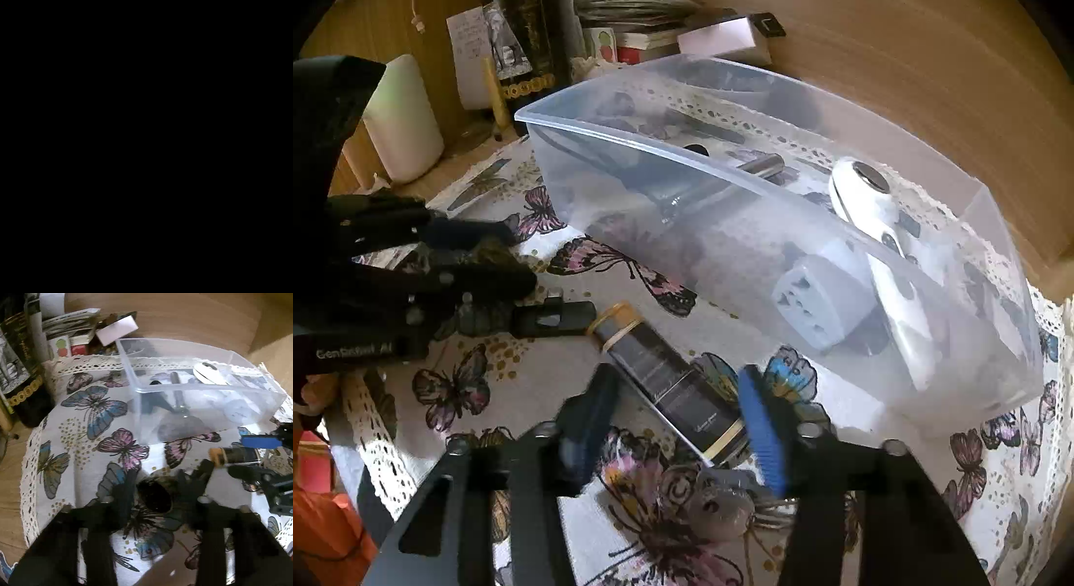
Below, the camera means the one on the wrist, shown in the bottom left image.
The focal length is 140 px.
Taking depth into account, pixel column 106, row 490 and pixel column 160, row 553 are 7.4cm apart.
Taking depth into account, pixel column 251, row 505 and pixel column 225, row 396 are 12.3cm apart.
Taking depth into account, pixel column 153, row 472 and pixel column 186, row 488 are 4.4cm apart.
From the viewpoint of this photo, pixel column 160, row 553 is 8.5cm away.
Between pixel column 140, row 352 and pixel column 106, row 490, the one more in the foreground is pixel column 106, row 490.
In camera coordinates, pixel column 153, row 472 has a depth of 13.0cm.
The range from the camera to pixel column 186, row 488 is 9.2cm.
